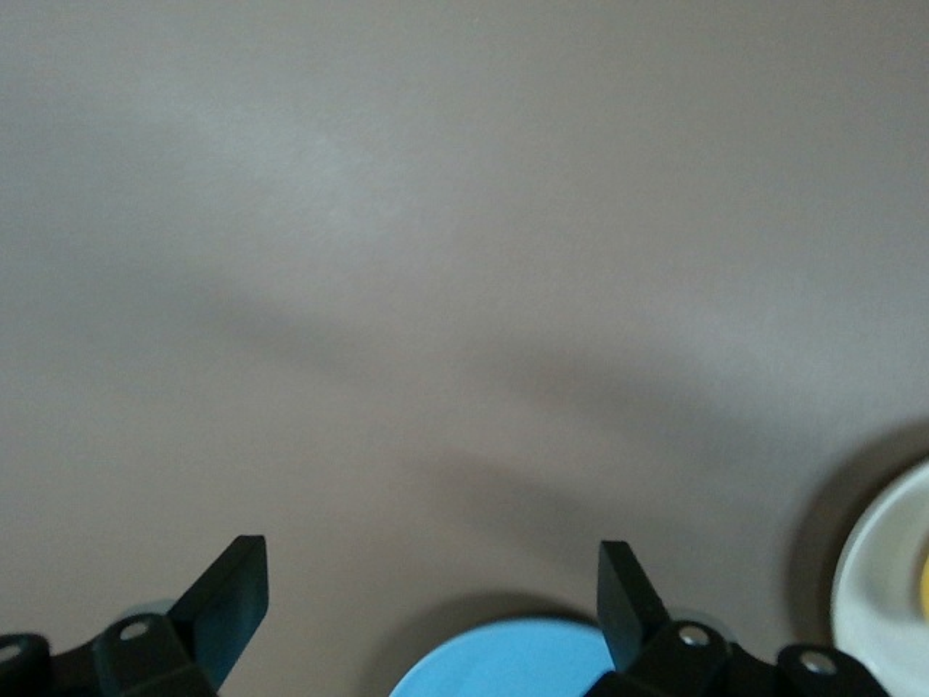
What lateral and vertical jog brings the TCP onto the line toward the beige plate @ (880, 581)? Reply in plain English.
Adjust 249 mm right and 83 mm down.
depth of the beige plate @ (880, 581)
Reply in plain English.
324 mm or so.
